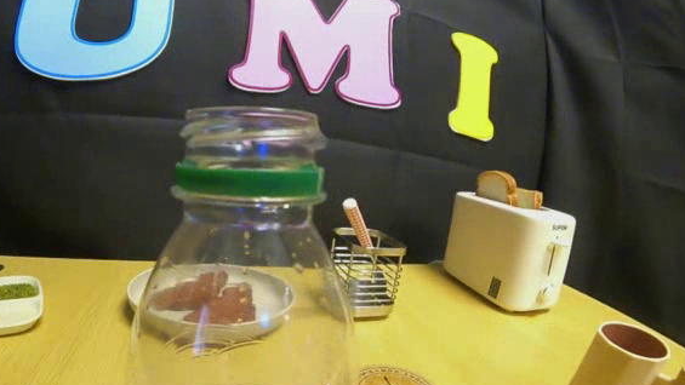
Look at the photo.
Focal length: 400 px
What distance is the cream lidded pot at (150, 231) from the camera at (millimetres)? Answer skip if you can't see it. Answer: skip
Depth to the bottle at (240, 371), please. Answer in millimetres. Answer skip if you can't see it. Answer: 73 mm
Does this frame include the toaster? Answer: yes
